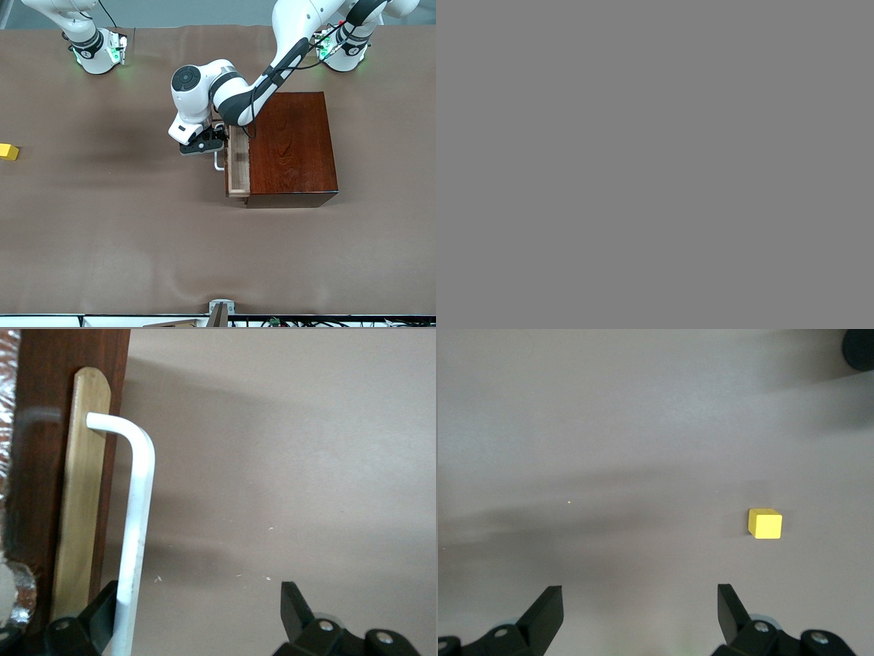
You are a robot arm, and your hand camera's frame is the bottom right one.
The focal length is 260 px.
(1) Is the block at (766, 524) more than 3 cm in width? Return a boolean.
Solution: true
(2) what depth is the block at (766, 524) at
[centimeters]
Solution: Looks like 51.2 cm.
